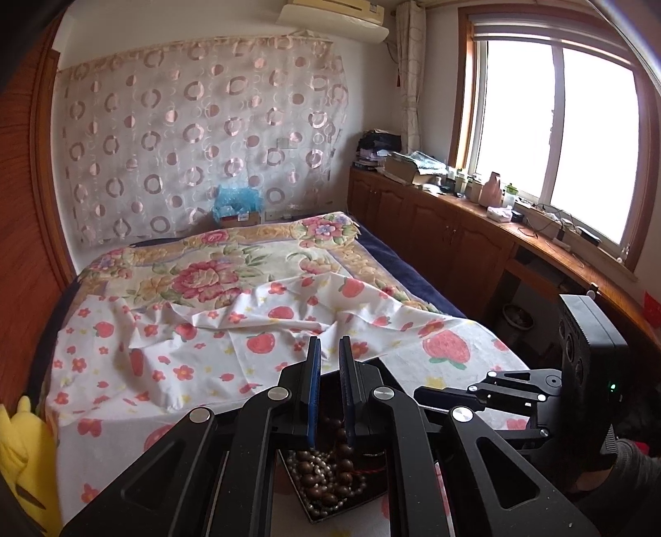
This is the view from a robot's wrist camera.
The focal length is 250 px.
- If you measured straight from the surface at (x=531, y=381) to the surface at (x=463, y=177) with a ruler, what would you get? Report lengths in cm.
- Just about 173.1 cm.
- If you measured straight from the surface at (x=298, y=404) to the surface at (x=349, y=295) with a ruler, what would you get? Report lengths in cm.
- Just about 71.2 cm.
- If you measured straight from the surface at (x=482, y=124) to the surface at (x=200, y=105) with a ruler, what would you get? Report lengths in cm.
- Just about 203.7 cm.
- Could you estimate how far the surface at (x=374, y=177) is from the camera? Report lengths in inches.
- The depth is 72.8 in.
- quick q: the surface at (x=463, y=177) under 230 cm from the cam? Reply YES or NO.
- YES
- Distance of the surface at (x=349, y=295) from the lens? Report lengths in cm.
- 78.7 cm, roughly.
